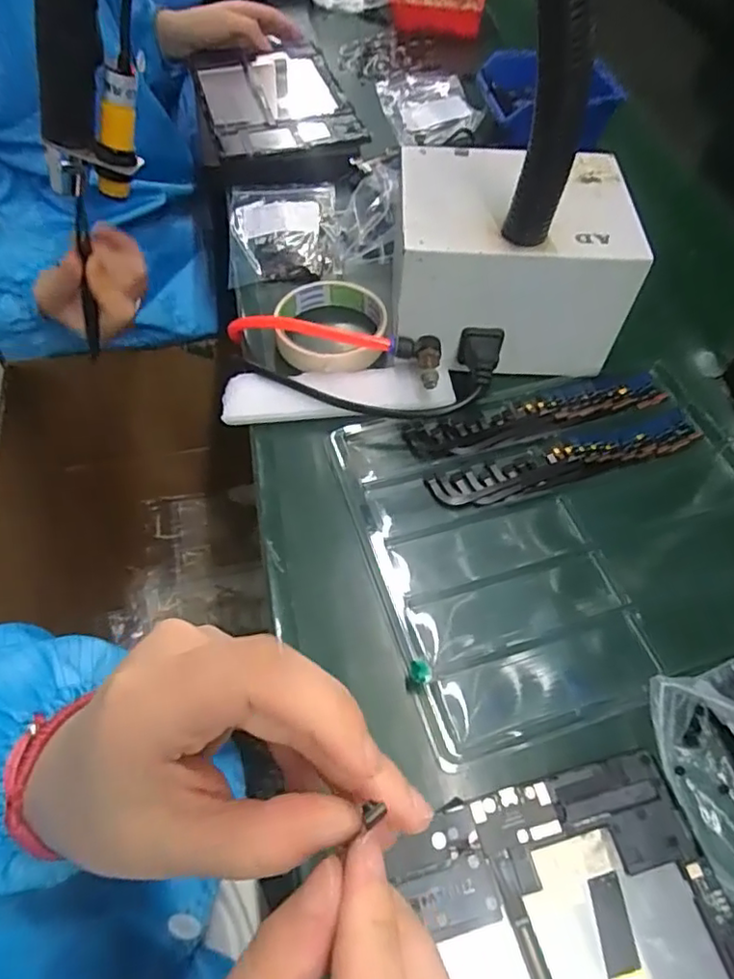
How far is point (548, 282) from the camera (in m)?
0.383
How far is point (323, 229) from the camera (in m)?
0.520
